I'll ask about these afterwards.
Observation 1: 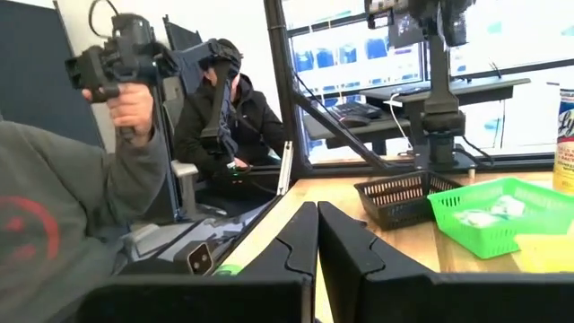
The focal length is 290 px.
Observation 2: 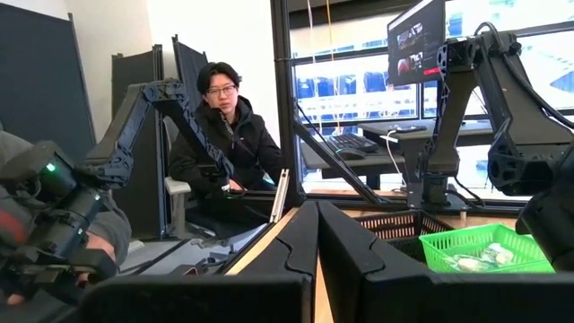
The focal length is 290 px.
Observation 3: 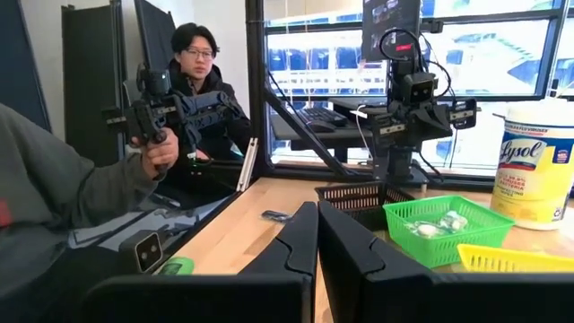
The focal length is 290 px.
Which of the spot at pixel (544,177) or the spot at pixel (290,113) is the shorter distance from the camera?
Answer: spot at pixel (544,177)
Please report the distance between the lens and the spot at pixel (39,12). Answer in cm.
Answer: 238.7
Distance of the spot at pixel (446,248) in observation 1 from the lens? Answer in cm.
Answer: 40.6
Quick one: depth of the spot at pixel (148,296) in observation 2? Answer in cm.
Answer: 3.5
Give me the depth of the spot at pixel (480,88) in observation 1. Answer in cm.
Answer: 103.6
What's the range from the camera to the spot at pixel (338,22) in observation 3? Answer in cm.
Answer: 325.0
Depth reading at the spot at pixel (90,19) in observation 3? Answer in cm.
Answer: 237.1
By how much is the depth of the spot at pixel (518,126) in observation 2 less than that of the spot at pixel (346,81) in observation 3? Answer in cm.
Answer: 307.6
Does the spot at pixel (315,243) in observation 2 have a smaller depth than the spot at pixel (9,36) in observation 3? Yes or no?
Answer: yes
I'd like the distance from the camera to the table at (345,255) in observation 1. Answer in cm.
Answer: 6.7
